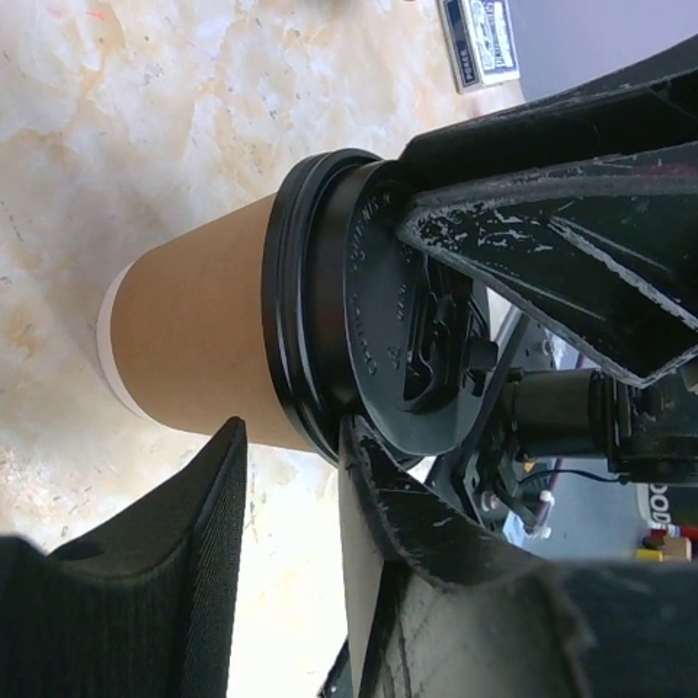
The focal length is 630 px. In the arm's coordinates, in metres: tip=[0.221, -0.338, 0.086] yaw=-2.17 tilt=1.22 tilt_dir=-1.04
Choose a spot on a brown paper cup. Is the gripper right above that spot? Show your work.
Brown paper cup: at (178, 333)
Where the gripper would land: (289, 430)
Gap right in the picture ≈ -0.006 m
Gap up in the picture ≈ 0.026 m
Picture right, in the arm's axes = (cos(yaw), sin(yaw)) = (cos(-2.17), sin(-2.17)) = (-0.564, -0.826)
Picture up, in the arm's axes = (-sin(yaw), cos(yaw)) = (0.826, -0.564)
Move = gap right · picture right + gap up · picture up = -0.006 · (-0.564, -0.826) + 0.026 · (0.826, -0.564) = (0.025, -0.010) m
Goal = tip + move = (0.221, -0.338) + (0.025, -0.010) = (0.246, -0.348) m
Length of the move = √(0.025² + (-0.010)²) = 0.027 m
Lined up (within 0.02 m)? 0.027 ≥ 0.02, so no
